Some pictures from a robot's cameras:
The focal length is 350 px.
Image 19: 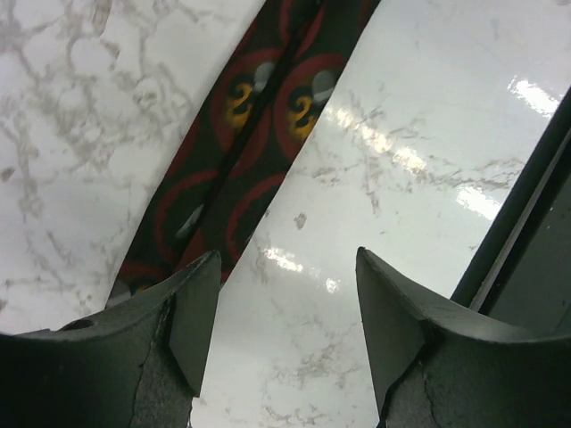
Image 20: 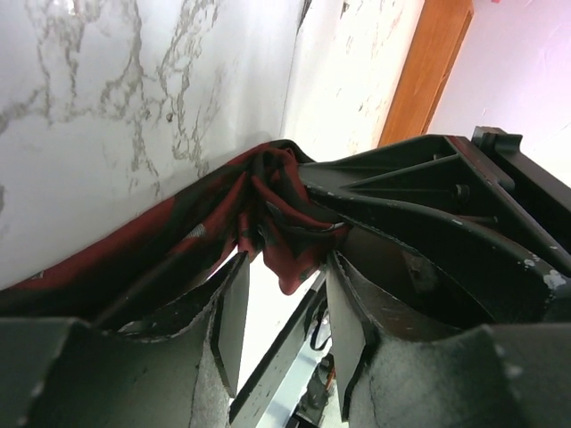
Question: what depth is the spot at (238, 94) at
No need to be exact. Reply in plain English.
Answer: The spot at (238, 94) sits about 128 mm away.

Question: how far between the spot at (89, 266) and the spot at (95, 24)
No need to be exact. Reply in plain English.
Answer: About 58 mm, straight-line.

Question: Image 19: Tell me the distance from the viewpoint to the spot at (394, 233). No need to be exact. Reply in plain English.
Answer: 254 mm from the camera.

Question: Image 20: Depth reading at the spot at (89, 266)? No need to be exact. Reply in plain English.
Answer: About 91 mm from the camera.

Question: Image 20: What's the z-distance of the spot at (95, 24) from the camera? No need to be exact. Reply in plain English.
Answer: About 71 mm from the camera.

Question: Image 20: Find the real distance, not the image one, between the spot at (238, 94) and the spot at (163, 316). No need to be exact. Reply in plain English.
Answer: Straight line: 83 mm.

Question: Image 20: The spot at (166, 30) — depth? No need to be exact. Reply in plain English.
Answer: Maybe 88 mm.

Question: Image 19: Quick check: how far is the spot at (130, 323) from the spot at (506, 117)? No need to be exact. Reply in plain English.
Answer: roughly 284 mm

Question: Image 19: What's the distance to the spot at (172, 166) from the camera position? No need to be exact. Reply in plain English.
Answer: Estimated at 208 mm.

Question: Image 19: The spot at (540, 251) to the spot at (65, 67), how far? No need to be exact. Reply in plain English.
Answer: ~358 mm

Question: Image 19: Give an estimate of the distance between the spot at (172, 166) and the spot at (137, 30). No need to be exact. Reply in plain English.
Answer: I'd say 78 mm.

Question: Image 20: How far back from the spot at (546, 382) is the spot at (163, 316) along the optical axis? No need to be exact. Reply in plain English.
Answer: It's 51 mm farther away.

